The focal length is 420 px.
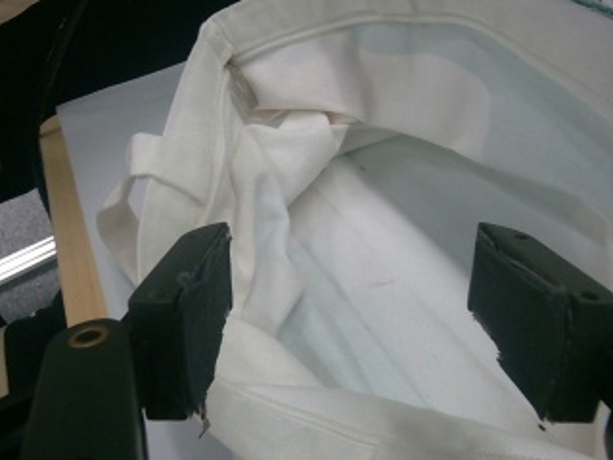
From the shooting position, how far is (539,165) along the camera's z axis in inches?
8.02

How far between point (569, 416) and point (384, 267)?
169 millimetres

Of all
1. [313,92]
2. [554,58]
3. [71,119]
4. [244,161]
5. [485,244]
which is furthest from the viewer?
[71,119]

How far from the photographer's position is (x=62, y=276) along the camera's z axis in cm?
29.1

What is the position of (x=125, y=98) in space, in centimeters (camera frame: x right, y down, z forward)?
(-17.9, -13.0, 41.5)

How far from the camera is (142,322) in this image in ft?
0.230

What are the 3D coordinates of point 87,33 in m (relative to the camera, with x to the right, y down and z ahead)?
(-0.217, -0.195, 0.414)

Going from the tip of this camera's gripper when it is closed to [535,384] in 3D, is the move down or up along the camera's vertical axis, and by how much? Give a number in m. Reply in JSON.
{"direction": "down", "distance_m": 0.022}

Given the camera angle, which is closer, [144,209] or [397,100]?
[144,209]

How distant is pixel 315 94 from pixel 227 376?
17.8 cm

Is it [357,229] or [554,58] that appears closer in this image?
[554,58]

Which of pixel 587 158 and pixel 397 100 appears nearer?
pixel 587 158

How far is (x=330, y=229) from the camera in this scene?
263 millimetres

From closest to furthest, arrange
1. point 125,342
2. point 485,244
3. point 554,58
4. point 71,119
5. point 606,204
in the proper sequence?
1. point 125,342
2. point 485,244
3. point 554,58
4. point 606,204
5. point 71,119

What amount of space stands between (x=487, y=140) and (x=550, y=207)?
59 mm

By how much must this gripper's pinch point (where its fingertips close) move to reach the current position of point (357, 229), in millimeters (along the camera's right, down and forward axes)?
(21, -7, 148)

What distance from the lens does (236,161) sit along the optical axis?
9.28 inches

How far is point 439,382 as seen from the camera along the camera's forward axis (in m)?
0.193

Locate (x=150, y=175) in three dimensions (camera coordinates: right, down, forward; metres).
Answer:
(-0.067, -0.024, 0.181)

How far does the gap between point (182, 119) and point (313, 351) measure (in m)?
0.132

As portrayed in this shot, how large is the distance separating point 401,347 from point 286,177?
0.374 feet

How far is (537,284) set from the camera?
7.4 centimetres

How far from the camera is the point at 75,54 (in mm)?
421

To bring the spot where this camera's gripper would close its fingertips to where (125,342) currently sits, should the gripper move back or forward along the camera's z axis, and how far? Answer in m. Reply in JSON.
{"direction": "back", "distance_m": 0.047}

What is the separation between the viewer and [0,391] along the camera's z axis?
0.321 meters

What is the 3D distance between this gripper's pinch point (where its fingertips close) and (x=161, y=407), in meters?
0.059

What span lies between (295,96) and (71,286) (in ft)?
0.643
